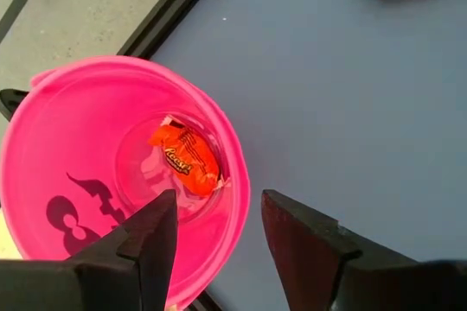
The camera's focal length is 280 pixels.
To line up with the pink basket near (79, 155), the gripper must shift left.
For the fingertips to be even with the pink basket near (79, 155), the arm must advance 4.4 inches.
